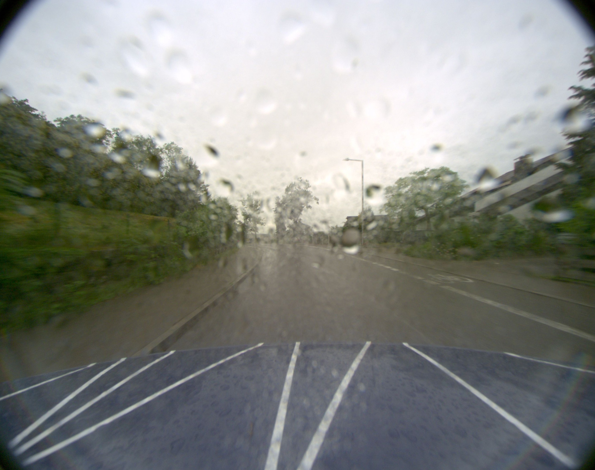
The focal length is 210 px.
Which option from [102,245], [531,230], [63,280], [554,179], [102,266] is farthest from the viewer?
[554,179]

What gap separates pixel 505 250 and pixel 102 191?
23286mm

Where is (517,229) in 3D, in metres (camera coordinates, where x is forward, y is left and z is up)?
(9.25, -9.70, 0.36)

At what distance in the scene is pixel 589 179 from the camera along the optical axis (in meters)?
8.62

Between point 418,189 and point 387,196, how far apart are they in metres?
3.77

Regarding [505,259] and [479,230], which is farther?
[479,230]

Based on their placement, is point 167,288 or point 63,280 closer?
point 63,280

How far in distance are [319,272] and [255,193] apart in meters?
55.4

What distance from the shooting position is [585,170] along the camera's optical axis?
10.2 m

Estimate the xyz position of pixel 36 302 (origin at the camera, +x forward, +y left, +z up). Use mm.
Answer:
(3678, 4612, -1144)

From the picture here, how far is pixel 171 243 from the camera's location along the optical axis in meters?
7.45

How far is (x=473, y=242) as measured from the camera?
926 centimetres

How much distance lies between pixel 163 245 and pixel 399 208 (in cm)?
1856

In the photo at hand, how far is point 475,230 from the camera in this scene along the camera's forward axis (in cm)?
961

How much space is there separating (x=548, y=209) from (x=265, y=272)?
14480 mm

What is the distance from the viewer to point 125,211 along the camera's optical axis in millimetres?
16743

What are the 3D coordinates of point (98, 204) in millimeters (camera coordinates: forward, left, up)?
(13968, 13402, 2191)

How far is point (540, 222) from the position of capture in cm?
1065

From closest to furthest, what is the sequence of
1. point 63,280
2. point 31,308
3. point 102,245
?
point 31,308, point 63,280, point 102,245

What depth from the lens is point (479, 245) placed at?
9.45 meters

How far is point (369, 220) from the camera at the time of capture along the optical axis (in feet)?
92.2

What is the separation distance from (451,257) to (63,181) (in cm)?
2051

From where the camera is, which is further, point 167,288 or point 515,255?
point 515,255
